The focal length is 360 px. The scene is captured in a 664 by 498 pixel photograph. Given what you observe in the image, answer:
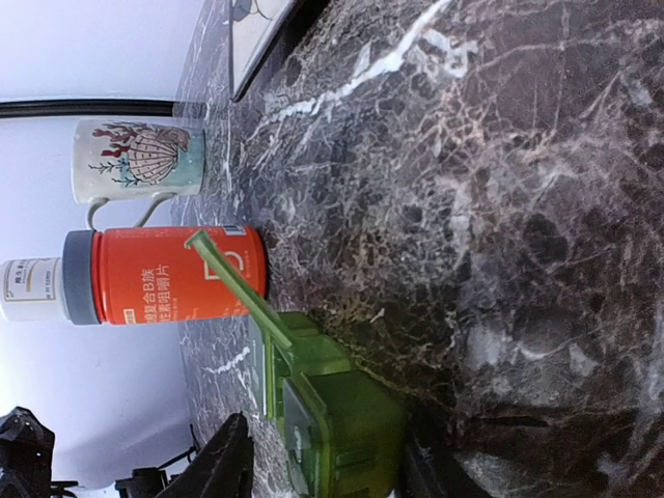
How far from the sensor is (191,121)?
0.439m

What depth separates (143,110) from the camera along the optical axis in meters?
0.711

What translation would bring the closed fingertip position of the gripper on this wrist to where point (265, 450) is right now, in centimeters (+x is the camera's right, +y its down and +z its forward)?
(-4.0, 8.7, 12.3)

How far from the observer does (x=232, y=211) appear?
25.0cm

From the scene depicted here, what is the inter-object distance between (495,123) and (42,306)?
199 millimetres

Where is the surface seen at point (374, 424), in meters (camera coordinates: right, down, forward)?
(0.013, 0.044, 0.082)

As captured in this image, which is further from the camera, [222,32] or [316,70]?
[222,32]

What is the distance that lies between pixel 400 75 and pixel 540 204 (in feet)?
0.186

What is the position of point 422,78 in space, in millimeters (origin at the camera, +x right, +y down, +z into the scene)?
(27, -46, 86)

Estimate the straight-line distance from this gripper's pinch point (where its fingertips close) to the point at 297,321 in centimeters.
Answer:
5.3

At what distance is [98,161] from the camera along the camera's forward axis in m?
0.287

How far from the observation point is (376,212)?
0.108 metres

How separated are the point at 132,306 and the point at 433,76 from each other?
0.526 ft

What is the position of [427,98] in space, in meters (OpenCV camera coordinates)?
(0.028, -0.040, 0.085)

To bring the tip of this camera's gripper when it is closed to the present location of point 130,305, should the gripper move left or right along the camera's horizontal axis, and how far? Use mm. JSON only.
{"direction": "left", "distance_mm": 95}

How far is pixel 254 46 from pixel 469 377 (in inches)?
7.12

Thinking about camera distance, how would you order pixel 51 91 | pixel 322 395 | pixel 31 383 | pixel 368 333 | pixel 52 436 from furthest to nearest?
1. pixel 51 91
2. pixel 31 383
3. pixel 52 436
4. pixel 368 333
5. pixel 322 395

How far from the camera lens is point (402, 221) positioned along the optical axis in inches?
3.84

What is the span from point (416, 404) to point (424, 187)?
60mm

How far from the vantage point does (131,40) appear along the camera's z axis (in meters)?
0.508

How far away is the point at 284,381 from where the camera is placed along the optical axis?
103mm

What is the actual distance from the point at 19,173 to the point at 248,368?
0.744m

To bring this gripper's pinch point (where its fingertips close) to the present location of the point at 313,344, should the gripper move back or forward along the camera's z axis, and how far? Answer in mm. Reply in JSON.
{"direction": "forward", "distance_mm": 24}

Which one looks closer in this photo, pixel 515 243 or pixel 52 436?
pixel 515 243

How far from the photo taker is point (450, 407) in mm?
81

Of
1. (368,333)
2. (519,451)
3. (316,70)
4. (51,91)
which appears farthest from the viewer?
(51,91)
